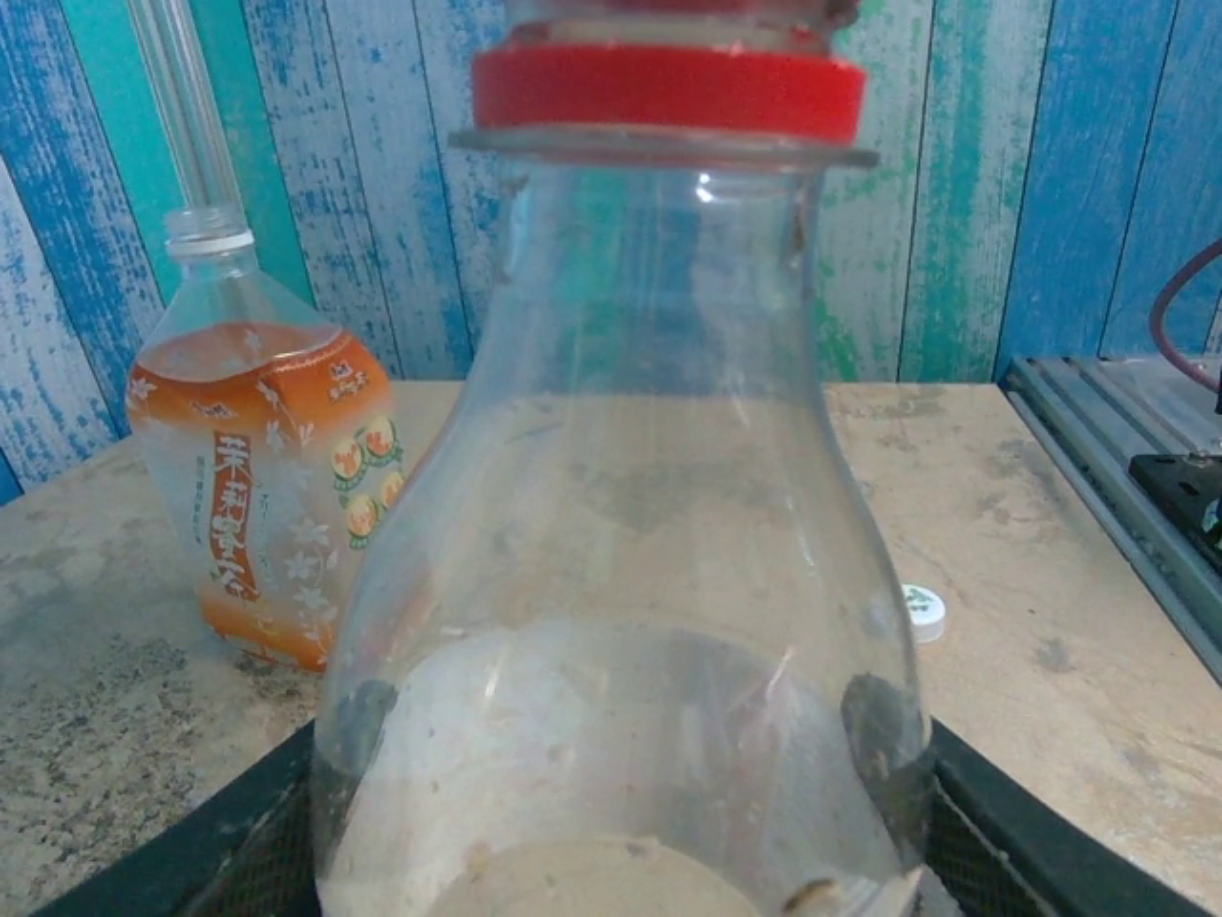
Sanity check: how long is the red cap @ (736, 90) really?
1.3 in.
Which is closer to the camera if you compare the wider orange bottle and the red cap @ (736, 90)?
The red cap.
